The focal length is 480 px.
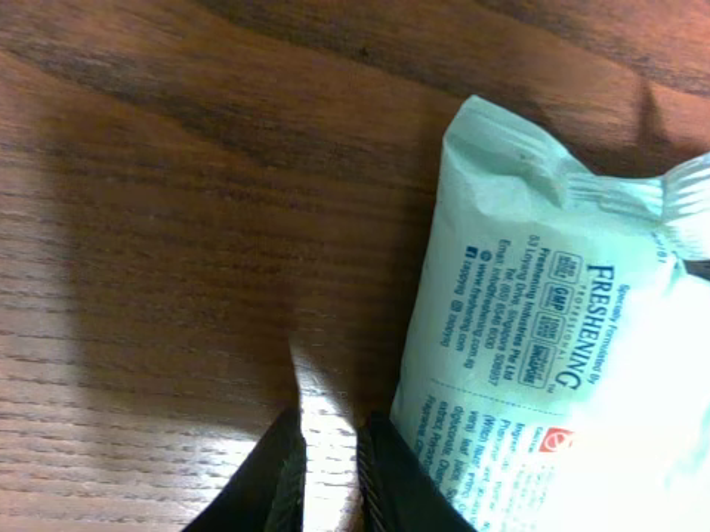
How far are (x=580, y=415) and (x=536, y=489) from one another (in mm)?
16

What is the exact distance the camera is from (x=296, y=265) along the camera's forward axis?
88 mm

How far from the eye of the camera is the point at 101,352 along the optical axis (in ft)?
0.282

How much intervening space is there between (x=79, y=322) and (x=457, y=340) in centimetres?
6.7

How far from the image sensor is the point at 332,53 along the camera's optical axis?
0.079 metres

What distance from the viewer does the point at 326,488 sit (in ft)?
0.343

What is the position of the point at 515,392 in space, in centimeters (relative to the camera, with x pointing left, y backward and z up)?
(-2.7, -8.3, -2.2)

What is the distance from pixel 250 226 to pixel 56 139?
0.112ft

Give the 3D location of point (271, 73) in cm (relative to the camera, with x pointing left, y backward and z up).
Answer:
(1.4, -7.8, 3.2)

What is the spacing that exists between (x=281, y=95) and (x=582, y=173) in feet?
0.184

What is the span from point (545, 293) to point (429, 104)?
0.124ft

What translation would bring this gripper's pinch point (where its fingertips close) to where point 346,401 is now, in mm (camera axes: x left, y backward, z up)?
(-5, -4, 6)

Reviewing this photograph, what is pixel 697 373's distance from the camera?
0.094 meters

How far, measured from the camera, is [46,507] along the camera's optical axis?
9.3 cm

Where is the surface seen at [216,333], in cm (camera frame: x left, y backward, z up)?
(2.6, -8.9, -1.3)

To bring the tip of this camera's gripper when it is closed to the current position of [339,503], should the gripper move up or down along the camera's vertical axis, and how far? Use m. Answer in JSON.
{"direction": "down", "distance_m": 0.019}

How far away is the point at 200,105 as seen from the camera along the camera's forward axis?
77 mm

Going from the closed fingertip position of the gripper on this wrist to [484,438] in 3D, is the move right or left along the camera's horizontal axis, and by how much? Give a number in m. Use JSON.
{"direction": "right", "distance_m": 0.029}

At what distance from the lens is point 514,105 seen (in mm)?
88

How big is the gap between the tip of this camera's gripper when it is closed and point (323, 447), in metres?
0.008

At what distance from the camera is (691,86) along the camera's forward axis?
9.4 cm

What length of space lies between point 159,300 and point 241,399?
0.084 feet
